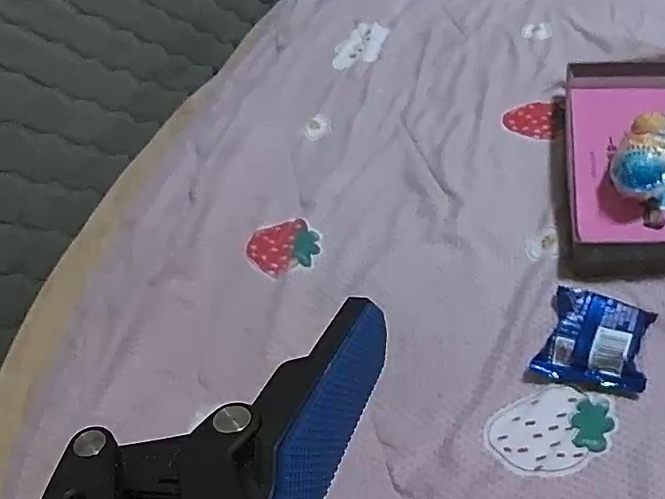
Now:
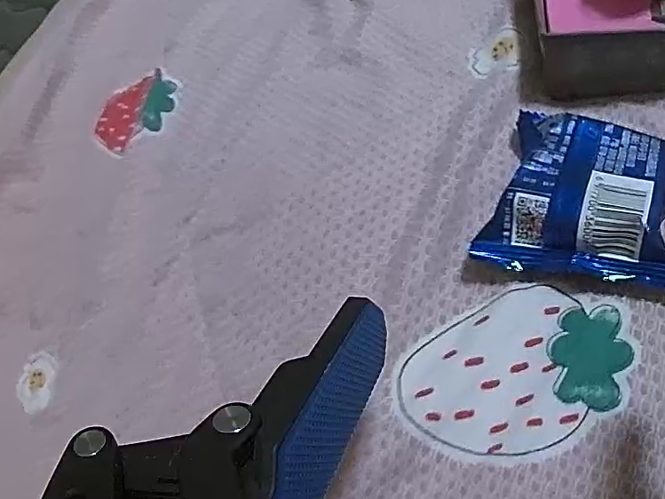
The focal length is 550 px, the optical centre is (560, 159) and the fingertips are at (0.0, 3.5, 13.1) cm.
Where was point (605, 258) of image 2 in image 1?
[602, 374]
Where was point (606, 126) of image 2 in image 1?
[608, 300]
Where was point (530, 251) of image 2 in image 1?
[562, 367]
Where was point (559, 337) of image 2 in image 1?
[575, 414]
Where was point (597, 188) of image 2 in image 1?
[601, 336]
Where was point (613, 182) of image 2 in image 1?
[610, 333]
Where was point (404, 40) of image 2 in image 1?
[485, 230]
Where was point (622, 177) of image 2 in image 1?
[615, 330]
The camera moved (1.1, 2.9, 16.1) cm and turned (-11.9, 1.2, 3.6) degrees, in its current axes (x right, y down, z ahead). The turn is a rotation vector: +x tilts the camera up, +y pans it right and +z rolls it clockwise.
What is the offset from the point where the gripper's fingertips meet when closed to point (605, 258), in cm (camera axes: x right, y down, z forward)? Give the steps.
Same point in image 1: (602, 374)
Lens distortion: too large to triangulate
Estimated depth ≈ 17.8 cm
Right of the camera = (x − centre x) × depth ÷ focal length = (605 − 560) × 17.8 ÷ 550 = 1.5 cm
Down from the camera = (y − centre y) × depth ÷ focal length = (258 − 159) × 17.8 ÷ 550 = 3.2 cm
From the fingertips = (right, down, depth) − fingertips = (1.5, 3.2, 17.8) − (0.0, 3.5, 13.1) = (1.5, -0.3, 4.7) cm
Between the fingers? no
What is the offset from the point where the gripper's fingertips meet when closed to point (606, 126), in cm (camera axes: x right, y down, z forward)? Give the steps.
Same point in image 1: (608, 300)
Lens distortion: too large to triangulate
Estimated depth ≈ 20.7 cm
Right of the camera = (x − centre x) × depth ÷ focal length = (606 − 560) × 20.7 ÷ 550 = 1.7 cm
Down from the camera = (y − centre y) × depth ÷ focal length = (126 − 159) × 20.7 ÷ 550 = -1.2 cm
From the fingertips = (right, down, depth) − fingertips = (1.7, -1.2, 20.7) − (0.0, 3.5, 13.1) = (1.7, -4.7, 7.6) cm
Between the fingers? no
